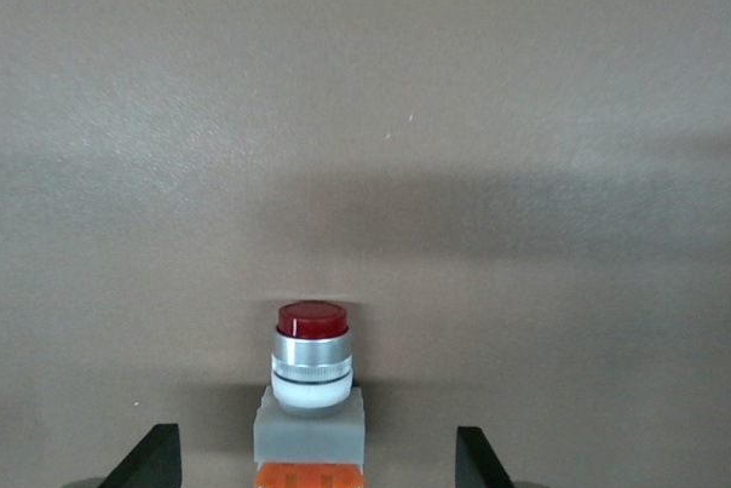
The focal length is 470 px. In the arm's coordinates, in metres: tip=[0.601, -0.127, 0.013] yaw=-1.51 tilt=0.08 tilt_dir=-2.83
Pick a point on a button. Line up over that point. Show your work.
Button: at (311, 411)
Going straight down, the gripper lands at: (318, 452)
Gap right in the image ≈ -0.001 m
Gap up in the image ≈ 0.017 m
Image right, in the arm's axes = (cos(yaw), sin(yaw)) = (cos(-1.51), sin(-1.51)) = (0.061, -0.998)
Image up, in the arm's axes = (-sin(yaw), cos(yaw)) = (0.998, 0.061)
Move = gap right × image right + gap up × image up = -0.001 × (0.061, -0.998) + 0.017 × (0.998, 0.061) = (0.017, 0.002) m
Goal = tip + move = (0.601, -0.127) + (0.017, 0.002) = (0.618, -0.125) m
Length of the move = √(0.017² + 0.002²) = 0.017 m
Lined up before the move (within 0.02 m)? 0.017 < 0.02, so yes
